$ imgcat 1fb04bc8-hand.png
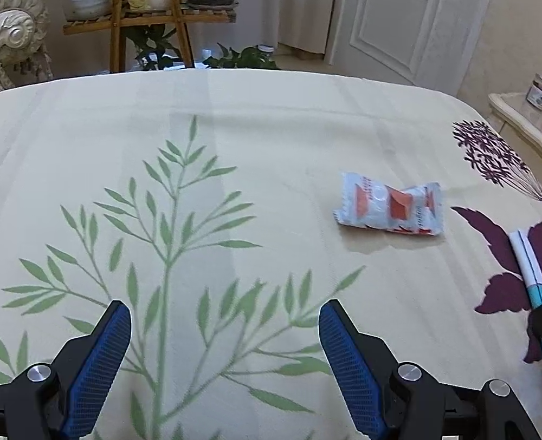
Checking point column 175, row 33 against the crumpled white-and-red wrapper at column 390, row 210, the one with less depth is the crumpled white-and-red wrapper at column 390, row 210.
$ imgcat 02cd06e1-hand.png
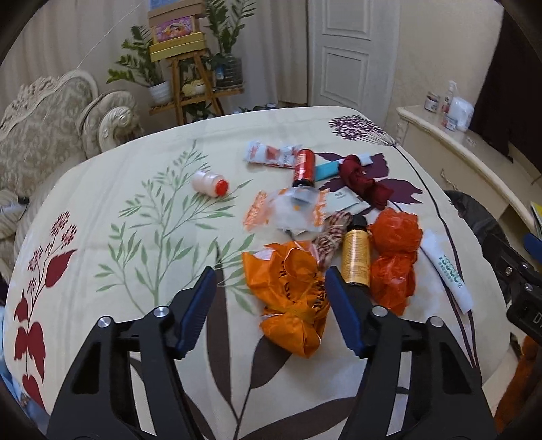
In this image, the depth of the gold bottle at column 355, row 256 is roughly 15 cm.
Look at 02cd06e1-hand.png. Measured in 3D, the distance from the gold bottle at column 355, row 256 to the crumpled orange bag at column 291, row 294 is 6 cm.
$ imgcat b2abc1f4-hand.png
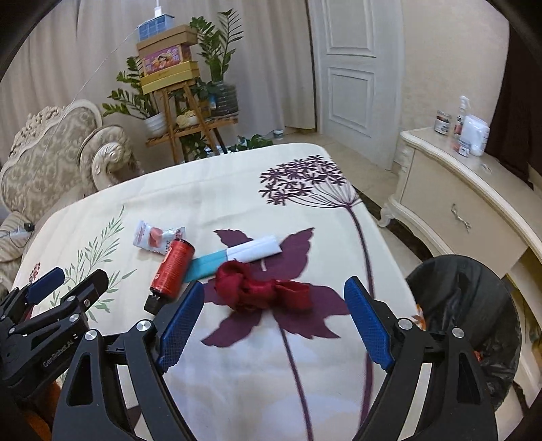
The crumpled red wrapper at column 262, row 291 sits 13 cm from the camera.
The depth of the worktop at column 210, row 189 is 26 cm.
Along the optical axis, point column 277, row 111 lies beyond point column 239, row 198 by 149 cm.
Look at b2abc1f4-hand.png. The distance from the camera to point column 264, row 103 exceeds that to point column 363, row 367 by 154 cm.
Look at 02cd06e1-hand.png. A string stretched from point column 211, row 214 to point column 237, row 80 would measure 113 cm.
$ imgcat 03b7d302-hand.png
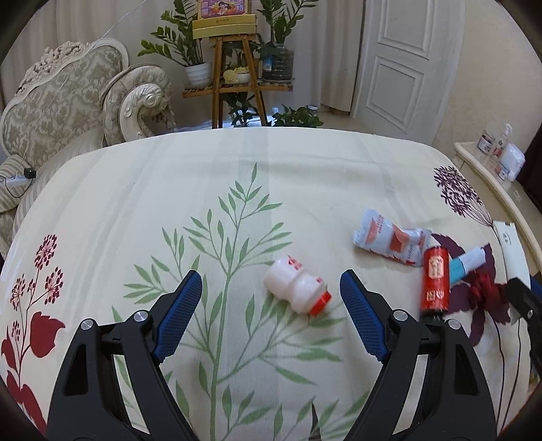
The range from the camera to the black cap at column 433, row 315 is 10 cm.
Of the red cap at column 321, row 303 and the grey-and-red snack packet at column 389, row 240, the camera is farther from the grey-and-red snack packet.
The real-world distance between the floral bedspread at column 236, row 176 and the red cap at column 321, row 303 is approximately 15 cm.
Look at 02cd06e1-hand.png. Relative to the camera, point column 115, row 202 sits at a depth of 23 cm.
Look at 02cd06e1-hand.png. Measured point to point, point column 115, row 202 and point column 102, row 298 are 15 cm apart.
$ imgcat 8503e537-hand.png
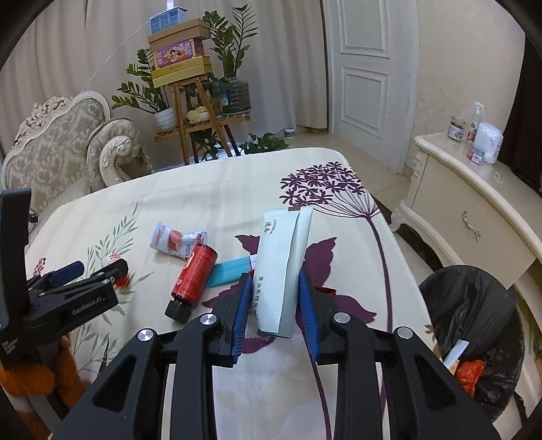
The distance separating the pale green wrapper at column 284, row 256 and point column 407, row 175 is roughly 157 cm.
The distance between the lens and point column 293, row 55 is 142 cm.
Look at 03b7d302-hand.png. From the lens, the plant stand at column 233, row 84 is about 89 cm away.
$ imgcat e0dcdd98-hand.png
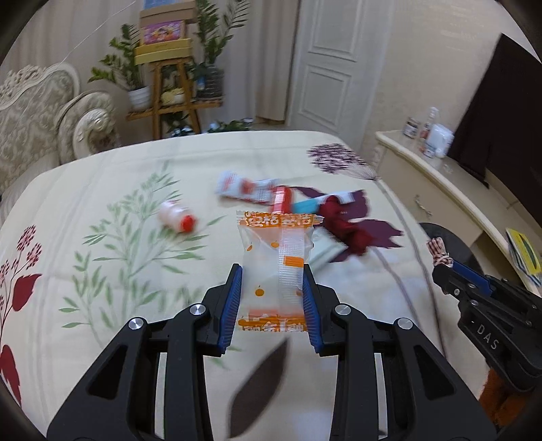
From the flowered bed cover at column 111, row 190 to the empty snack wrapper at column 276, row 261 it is 26 cm.
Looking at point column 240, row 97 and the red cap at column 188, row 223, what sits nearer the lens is the red cap at column 188, row 223.
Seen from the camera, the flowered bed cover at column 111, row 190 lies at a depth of 23 cm.
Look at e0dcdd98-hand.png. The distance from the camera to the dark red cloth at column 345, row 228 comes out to 20 cm.
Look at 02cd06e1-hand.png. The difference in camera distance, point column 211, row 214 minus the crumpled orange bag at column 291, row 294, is 8 cm.
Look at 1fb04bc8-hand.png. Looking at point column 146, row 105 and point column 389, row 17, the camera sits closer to point column 146, row 105.
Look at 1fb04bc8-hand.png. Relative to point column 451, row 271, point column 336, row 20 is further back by 159 cm.
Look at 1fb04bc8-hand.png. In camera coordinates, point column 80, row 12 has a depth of 79 cm.
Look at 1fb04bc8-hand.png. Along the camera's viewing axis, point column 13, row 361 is 10 cm out.
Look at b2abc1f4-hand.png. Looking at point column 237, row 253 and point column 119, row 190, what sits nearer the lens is point column 237, row 253.
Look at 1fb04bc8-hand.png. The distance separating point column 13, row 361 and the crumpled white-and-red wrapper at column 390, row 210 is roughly 20 cm.
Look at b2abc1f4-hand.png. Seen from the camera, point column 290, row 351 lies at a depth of 12 cm.
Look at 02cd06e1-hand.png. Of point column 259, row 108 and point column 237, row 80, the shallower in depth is point column 237, row 80.
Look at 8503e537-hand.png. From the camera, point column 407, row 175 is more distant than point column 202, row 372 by 124 cm.
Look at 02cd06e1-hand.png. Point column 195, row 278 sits 16 cm from the camera.
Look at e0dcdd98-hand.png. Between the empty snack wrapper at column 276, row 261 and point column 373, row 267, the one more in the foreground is the empty snack wrapper at column 276, row 261.
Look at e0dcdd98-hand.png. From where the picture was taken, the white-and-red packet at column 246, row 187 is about 23 cm away.
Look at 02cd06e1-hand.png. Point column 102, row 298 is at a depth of 14 cm.
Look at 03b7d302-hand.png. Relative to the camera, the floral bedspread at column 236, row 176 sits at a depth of 21 cm.
